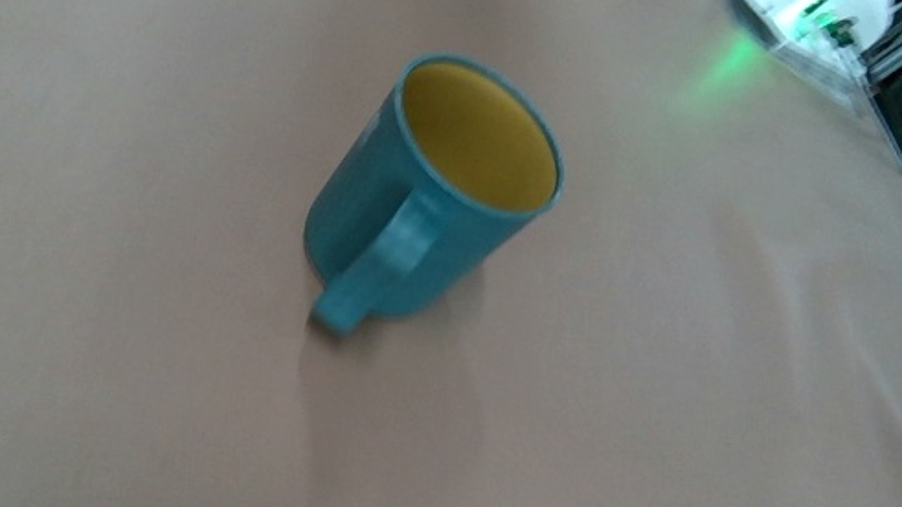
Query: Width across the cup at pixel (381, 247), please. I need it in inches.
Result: 2.7 inches
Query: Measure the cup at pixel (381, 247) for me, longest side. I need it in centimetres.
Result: 11.5 centimetres
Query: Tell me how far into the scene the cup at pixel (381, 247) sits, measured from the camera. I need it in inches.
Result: 10.2 inches
